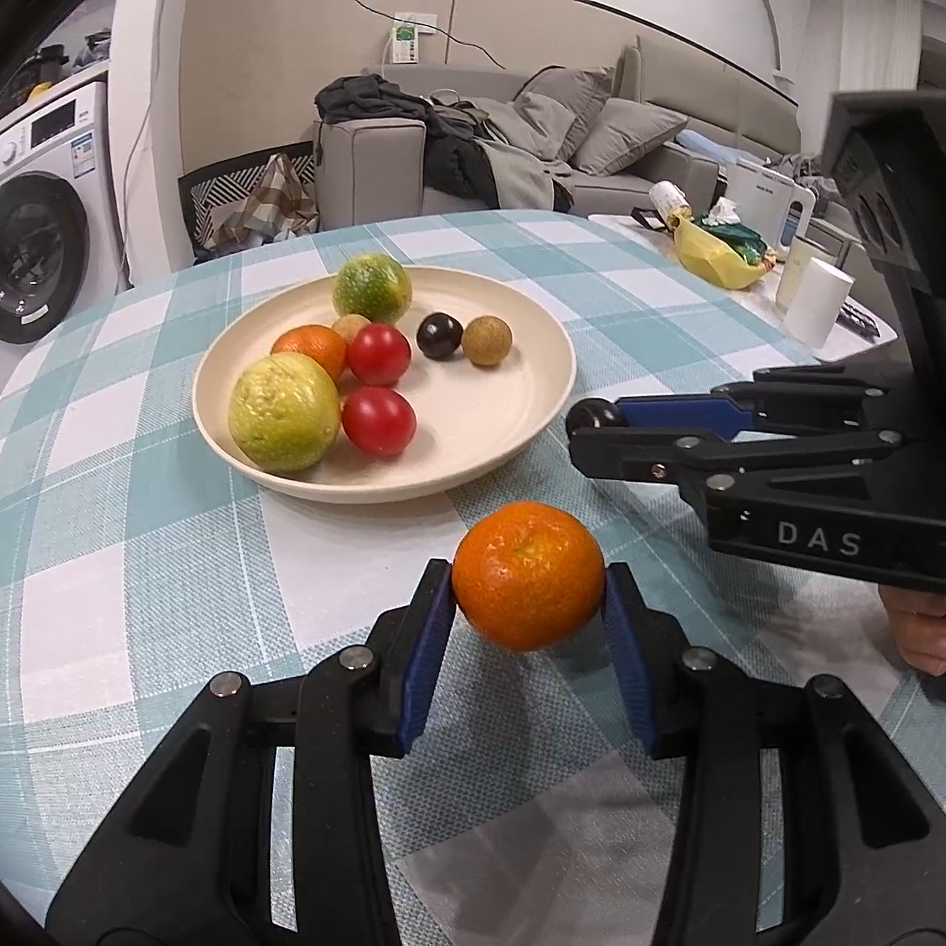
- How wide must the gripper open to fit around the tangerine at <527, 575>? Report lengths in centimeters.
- 4.0cm
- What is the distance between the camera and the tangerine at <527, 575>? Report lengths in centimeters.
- 10.7cm
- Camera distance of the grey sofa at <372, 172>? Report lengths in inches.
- 36.4in
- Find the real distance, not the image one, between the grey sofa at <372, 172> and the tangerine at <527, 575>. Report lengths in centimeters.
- 117.9cm
